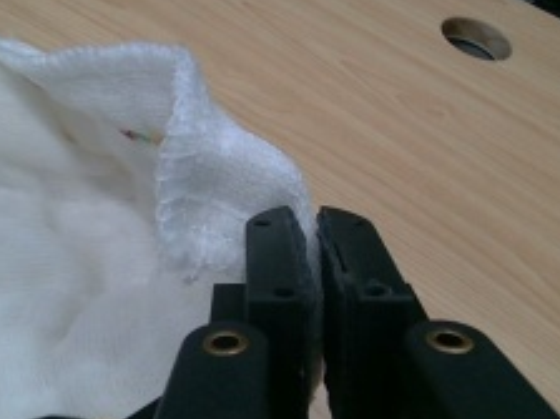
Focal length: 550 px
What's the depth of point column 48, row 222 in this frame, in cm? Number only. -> 19.3
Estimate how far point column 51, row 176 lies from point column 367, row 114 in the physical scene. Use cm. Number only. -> 17.0
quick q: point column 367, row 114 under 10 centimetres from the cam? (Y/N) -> N
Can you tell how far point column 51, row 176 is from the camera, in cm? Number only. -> 19.1
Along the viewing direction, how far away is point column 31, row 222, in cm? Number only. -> 19.2
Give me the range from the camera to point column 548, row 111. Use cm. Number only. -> 33.4
